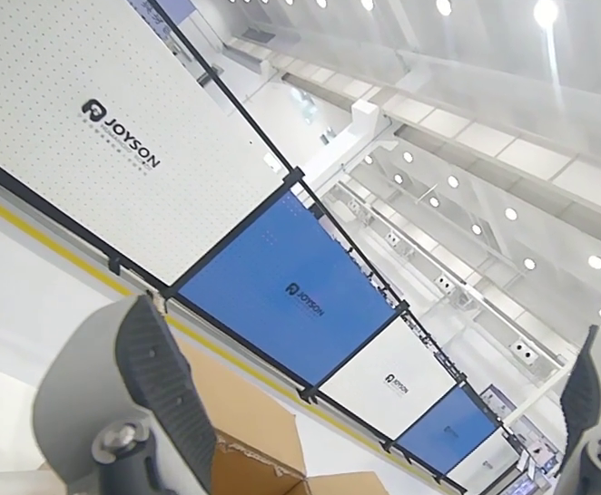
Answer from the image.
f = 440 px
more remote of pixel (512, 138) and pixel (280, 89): pixel (280, 89)
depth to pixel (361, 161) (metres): 13.6
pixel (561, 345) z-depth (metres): 9.7
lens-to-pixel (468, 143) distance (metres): 11.3
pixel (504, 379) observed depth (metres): 9.8
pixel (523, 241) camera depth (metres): 11.0
